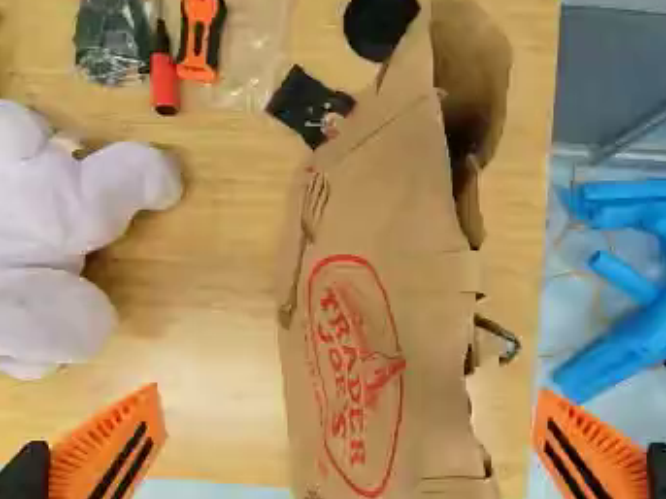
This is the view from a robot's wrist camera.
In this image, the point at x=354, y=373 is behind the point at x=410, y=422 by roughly 10.2cm.
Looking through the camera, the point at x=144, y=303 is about 53.7cm away.
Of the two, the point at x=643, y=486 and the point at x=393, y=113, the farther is the point at x=393, y=113.
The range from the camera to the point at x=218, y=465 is 51.1cm.
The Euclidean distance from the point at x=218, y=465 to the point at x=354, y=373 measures 25.9cm.
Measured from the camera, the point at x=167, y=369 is 52.7cm away.
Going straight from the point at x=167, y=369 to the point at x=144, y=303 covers 8.0cm.
